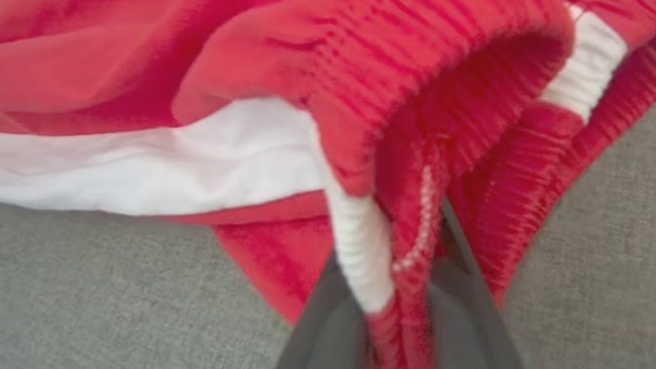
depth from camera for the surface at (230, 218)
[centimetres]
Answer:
Roughly 14.7 centimetres.
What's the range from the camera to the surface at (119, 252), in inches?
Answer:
Roughly 6.7 inches.
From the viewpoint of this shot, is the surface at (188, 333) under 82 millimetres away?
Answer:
No.
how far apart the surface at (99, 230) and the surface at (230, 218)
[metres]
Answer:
Roughly 0.057 metres.
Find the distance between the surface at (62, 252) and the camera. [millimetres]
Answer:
Roughly 181 millimetres.
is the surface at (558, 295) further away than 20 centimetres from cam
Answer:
No.
